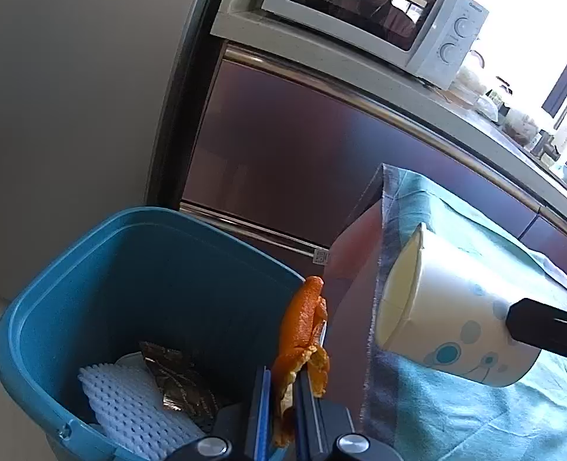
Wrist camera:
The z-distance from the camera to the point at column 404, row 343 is 14 cm.
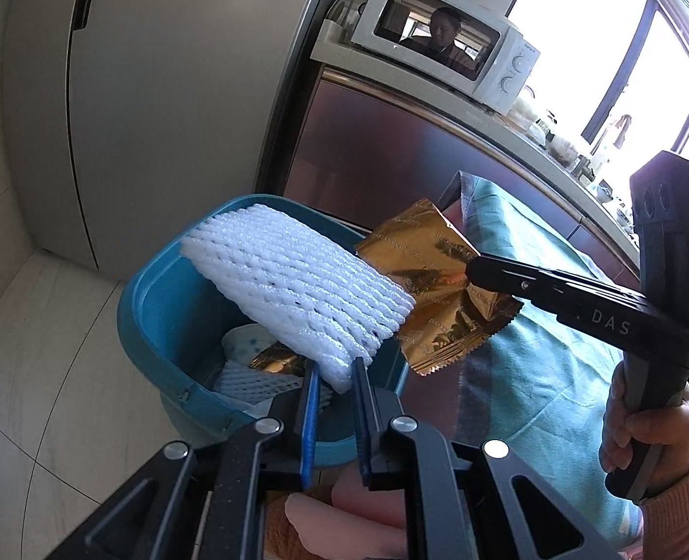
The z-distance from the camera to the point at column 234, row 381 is 27 cm.
